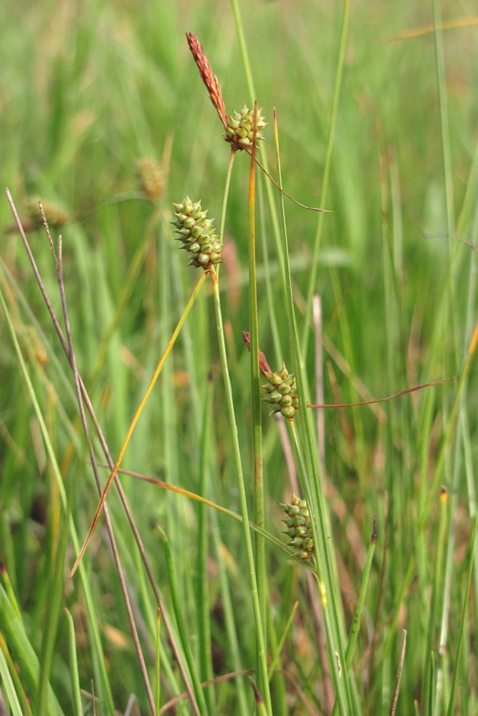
### What is the true length of the brown seed head at <208, 76>, not its size in pixels?
2.3 cm

### How wide do my fingers need to spread to hold the brown seed head at <208, 76>?
0.3 cm

